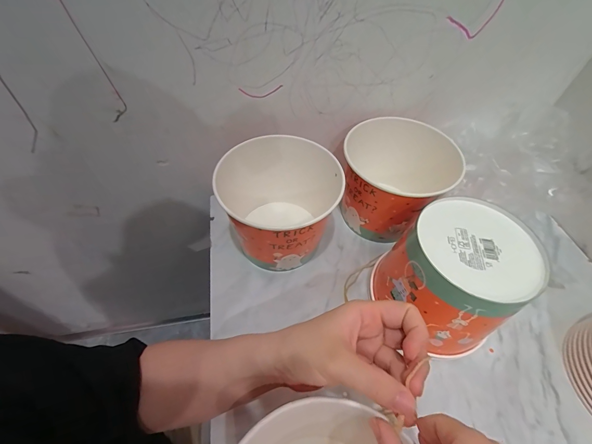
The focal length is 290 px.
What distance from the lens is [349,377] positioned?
0.680ft

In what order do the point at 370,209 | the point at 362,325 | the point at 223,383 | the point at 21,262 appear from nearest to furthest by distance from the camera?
the point at 362,325 < the point at 223,383 < the point at 370,209 < the point at 21,262

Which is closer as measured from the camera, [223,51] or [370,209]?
[223,51]

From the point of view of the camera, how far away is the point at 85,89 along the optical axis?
0.368 meters

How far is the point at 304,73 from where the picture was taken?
389 mm

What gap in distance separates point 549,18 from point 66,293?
3.521ft

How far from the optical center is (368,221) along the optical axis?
17.22 inches

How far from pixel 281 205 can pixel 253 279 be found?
0.143m

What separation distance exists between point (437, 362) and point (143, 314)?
0.806 metres

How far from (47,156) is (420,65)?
1.848 ft

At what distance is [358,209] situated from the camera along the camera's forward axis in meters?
0.435

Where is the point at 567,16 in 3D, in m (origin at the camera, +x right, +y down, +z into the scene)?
(0.355, -0.269, 0.380)

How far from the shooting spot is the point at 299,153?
1.416 feet

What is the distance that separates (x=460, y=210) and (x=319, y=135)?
0.792ft

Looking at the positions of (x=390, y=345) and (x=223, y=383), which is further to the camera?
(x=223, y=383)

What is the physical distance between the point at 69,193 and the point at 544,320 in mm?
759

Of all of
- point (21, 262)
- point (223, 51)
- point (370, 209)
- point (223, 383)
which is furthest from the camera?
point (21, 262)

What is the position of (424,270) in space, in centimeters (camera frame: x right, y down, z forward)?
(13.3, 5.0, 30.0)

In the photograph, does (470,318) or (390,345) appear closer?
(390,345)

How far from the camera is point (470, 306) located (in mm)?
280

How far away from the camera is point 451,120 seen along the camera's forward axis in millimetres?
484

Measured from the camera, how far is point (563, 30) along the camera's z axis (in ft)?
1.290

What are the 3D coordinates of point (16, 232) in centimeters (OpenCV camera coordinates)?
(-51.6, 2.0, 53.5)
